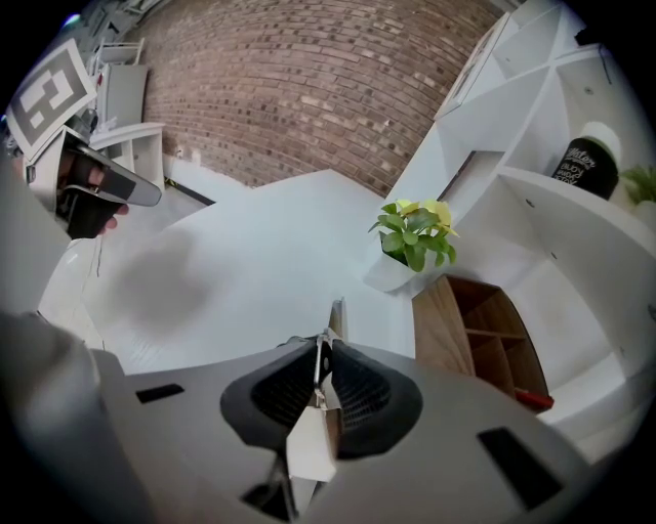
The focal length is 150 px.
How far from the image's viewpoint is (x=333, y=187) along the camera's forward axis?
1.754 ft

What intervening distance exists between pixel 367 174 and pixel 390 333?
0.948 metres

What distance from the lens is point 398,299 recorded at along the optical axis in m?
0.236

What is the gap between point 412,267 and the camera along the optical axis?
17.5cm

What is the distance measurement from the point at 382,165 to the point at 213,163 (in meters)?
1.386

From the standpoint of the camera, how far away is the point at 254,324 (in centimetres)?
13.5

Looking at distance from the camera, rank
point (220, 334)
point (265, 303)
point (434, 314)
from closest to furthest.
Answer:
point (220, 334) → point (265, 303) → point (434, 314)

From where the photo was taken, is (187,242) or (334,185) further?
(334,185)

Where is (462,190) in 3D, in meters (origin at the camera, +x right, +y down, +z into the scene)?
(0.665, -0.371, 0.572)

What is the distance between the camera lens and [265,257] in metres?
0.195

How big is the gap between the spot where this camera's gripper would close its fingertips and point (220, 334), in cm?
8.9

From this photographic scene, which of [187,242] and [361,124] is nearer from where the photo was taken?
[187,242]

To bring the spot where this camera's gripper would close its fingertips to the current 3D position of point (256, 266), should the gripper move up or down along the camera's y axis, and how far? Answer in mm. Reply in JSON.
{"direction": "up", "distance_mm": 53}

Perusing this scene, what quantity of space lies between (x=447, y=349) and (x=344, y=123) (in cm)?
107.8

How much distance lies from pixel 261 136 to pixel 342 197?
0.908m

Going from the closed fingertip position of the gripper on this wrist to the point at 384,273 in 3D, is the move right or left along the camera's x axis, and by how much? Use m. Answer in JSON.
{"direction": "right", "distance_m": 0.088}

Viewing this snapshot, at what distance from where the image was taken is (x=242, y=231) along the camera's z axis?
0.685 ft

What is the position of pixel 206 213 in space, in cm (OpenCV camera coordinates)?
(-19.1, -8.4, 20.2)

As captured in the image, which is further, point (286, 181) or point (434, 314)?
point (286, 181)

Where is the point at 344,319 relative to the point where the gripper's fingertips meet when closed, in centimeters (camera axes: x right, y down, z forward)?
(2.7, 0.9, 6.5)

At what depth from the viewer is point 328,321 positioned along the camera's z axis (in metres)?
0.169

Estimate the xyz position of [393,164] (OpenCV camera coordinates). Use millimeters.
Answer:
(387, -601, 774)

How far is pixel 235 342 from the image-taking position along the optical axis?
0.384ft

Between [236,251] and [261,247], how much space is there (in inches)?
1.39

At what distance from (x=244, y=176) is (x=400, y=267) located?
4.479 feet

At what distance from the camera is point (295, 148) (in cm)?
85.7

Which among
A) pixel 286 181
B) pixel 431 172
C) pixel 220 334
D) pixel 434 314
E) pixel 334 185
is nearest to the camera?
pixel 220 334
